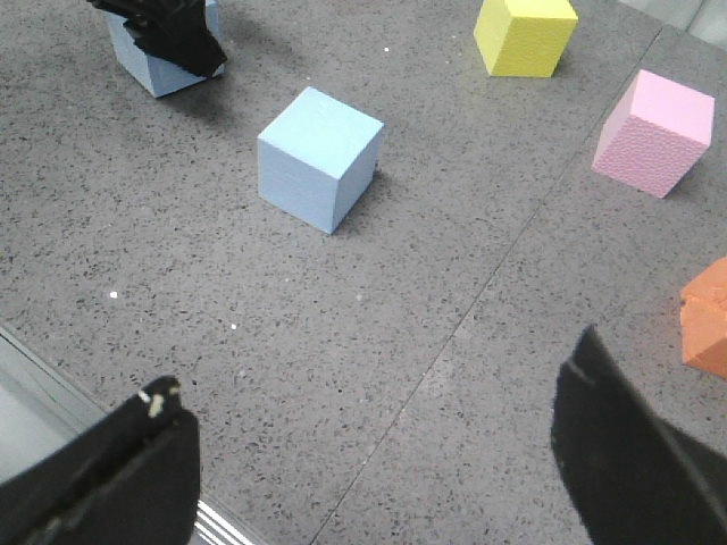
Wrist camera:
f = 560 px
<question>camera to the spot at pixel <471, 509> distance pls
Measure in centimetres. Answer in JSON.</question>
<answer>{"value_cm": 29.6}</answer>
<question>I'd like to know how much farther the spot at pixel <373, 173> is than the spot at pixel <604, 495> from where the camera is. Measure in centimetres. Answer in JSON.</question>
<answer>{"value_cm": 32.7}</answer>
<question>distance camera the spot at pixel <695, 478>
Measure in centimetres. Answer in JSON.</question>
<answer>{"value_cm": 7.3}</answer>
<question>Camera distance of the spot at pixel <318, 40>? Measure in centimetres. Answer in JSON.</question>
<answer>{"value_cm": 50.4}</answer>
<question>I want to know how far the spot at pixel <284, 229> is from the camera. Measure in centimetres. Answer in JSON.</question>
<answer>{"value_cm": 38.1}</answer>
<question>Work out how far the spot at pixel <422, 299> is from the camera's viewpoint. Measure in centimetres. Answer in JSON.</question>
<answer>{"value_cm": 36.4}</answer>
